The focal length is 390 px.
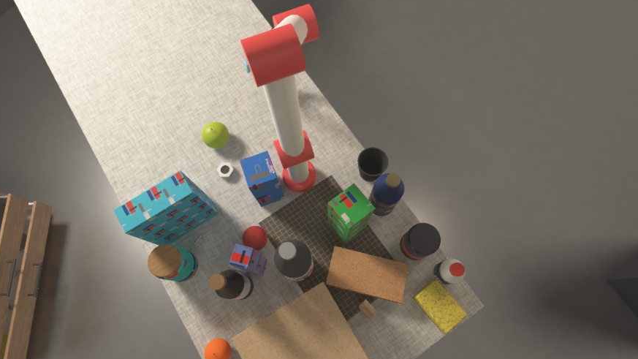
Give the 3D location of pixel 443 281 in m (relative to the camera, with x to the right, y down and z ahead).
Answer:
(0.288, 0.236, 0.916)

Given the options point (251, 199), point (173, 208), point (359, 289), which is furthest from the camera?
point (251, 199)

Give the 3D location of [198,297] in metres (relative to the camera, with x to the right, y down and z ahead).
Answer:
(-0.296, 0.289, 0.966)

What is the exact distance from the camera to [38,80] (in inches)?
85.92

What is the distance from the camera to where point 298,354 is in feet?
2.812

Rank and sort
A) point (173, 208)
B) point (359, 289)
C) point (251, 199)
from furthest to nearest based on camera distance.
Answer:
1. point (251, 199)
2. point (359, 289)
3. point (173, 208)

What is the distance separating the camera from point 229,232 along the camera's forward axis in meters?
1.013

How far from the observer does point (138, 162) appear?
107.7cm

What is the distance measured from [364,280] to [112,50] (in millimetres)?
995

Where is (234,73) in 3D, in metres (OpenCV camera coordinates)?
(-0.247, -0.311, 1.156)

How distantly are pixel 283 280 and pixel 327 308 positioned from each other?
14.5 centimetres

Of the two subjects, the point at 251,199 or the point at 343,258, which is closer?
the point at 343,258

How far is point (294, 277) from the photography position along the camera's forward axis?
812mm

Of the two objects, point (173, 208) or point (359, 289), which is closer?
point (173, 208)

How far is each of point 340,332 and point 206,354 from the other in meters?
0.304

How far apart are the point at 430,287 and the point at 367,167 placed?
340 millimetres

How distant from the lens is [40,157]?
204.1 centimetres

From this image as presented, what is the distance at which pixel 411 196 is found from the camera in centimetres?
194.1

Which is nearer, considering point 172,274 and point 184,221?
point 172,274

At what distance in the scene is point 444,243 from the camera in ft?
6.132

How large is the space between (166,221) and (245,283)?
0.735 ft

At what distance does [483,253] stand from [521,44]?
47.08 inches

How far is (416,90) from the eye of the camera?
6.950 ft
